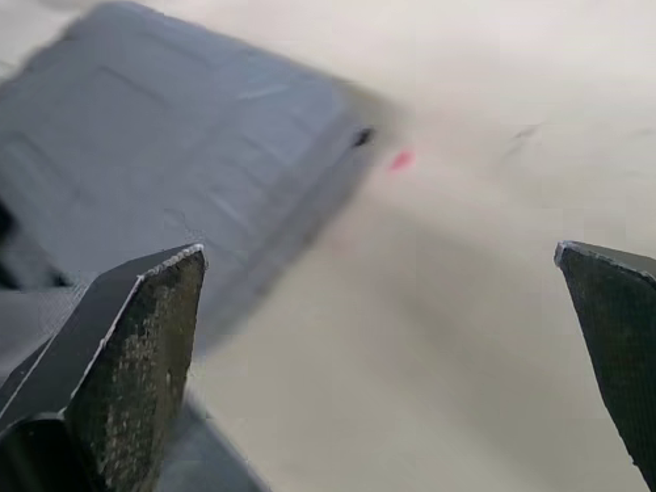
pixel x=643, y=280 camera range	0.073 metres.
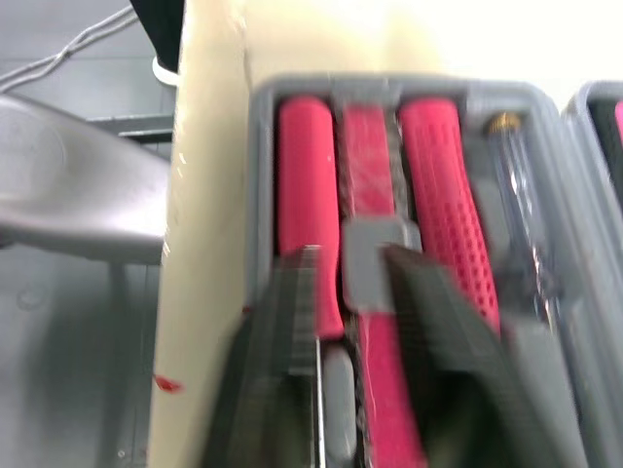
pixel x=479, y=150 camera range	0.147 metres.
